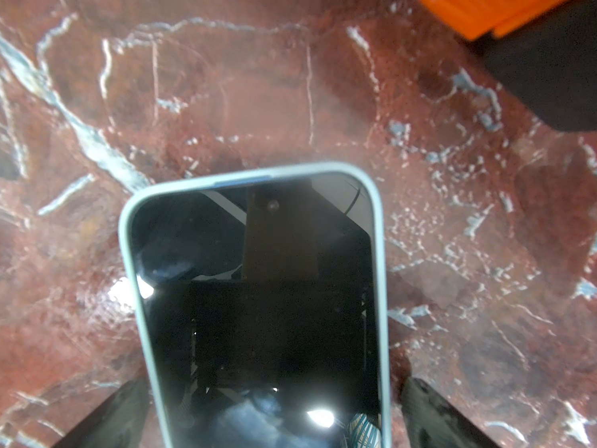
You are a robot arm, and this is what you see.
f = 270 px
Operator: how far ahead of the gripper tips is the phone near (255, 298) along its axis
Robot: ~0.3in
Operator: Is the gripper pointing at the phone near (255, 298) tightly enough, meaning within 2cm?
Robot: No
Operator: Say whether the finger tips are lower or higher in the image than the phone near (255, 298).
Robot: Lower
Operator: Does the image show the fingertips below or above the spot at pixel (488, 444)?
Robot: Above
